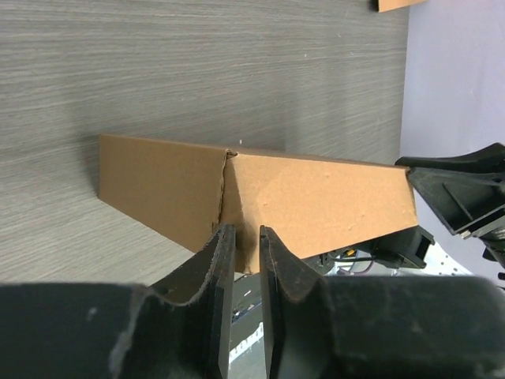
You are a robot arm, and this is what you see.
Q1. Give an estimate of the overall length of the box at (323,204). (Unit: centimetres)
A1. 30.0 cm

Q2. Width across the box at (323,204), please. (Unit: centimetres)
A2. 6.4 cm

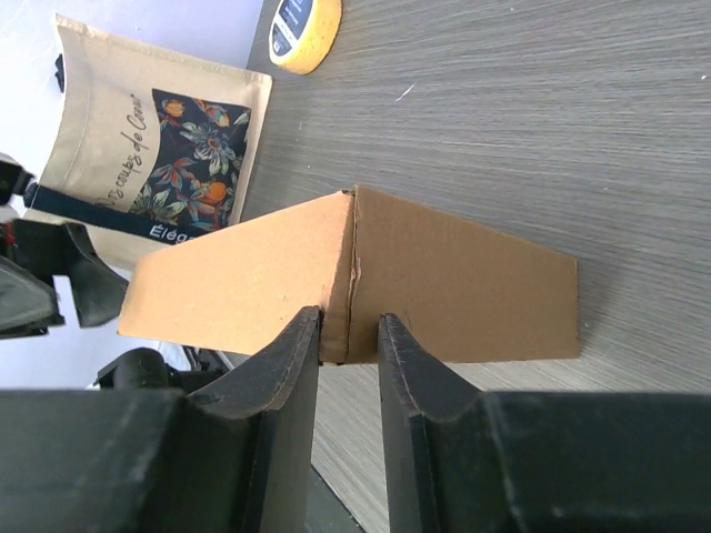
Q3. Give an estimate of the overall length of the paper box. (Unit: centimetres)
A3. 31.4 cm

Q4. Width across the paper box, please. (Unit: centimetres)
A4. 5.6 cm

